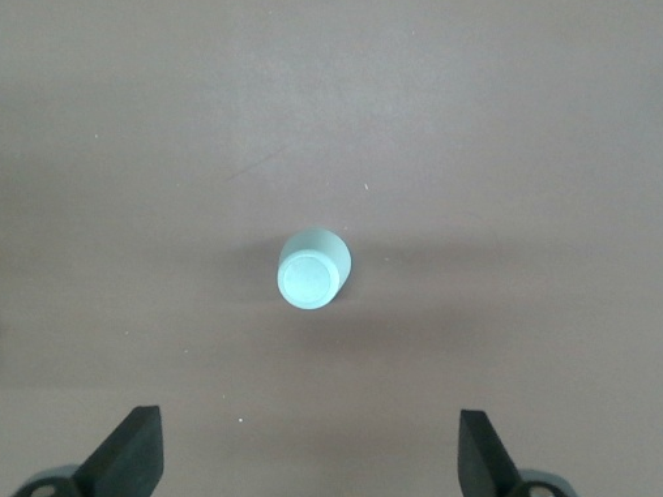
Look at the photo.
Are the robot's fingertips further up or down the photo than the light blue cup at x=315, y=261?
down

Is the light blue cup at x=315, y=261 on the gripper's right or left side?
left

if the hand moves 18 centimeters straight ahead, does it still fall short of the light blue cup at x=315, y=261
yes

